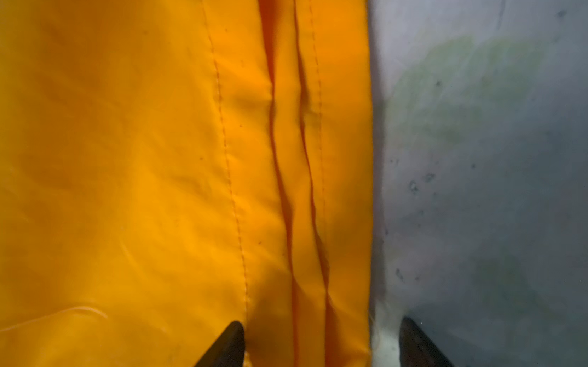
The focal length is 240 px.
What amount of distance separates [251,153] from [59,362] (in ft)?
0.40

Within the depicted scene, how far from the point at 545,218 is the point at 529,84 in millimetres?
37

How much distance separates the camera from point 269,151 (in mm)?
89

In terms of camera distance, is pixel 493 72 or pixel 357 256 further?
pixel 357 256

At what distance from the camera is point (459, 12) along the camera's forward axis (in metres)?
0.07

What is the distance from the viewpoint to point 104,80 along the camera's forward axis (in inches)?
3.69

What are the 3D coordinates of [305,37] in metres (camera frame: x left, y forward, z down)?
(-0.004, 0.081, -0.045)

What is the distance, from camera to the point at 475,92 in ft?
0.23

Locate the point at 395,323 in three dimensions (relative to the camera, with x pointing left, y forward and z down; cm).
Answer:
(-4.1, 9.0, 5.3)

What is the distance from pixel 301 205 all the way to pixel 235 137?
34 mm

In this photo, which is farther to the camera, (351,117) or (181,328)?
(181,328)

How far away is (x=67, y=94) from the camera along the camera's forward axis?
0.09 metres

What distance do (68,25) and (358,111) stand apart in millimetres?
99

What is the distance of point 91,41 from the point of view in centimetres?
9.1

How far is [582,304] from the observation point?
0.06 metres

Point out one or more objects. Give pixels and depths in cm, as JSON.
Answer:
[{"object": "hem", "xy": [303, 194], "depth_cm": 9.1}]

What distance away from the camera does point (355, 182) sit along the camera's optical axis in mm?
85
